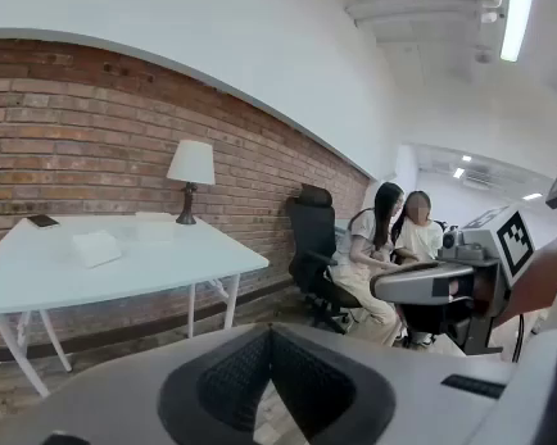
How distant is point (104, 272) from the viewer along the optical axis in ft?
1.111

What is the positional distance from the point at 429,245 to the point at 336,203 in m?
1.166

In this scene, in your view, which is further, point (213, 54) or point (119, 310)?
point (119, 310)

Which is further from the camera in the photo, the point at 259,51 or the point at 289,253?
the point at 289,253

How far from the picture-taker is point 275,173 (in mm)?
1378

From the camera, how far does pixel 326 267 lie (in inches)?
49.89

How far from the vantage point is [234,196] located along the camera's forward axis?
46.16 inches

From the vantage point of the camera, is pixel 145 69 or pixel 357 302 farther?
pixel 357 302

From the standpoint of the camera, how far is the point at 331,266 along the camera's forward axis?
4.025 ft

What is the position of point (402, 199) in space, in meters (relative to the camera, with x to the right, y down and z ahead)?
(0.802, -0.154, 1.140)

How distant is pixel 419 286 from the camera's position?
6.46 inches

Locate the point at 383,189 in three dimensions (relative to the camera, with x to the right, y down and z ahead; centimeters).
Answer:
(66.7, -21.6, 115.3)

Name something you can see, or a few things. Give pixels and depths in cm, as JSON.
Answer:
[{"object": "packet", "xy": [98, 248], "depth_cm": 34.5}, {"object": "table", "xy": [119, 277], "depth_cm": 34.5}]

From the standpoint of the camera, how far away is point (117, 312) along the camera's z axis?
2.607 feet

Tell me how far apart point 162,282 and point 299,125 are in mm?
1239

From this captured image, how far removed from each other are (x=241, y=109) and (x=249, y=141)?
0.196 metres

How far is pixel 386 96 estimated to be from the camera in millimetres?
2316

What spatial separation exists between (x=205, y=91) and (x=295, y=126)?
64.6cm
